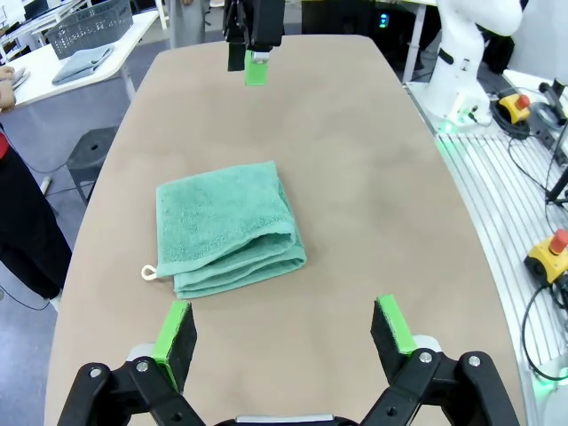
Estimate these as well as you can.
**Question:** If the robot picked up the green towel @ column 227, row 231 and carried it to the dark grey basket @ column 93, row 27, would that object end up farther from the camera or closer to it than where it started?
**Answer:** Farther

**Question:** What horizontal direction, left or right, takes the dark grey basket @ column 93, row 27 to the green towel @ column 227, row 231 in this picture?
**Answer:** Right

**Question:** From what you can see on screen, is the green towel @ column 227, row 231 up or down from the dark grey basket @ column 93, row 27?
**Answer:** Down

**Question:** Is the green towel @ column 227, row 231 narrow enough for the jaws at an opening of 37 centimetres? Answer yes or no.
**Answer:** Yes

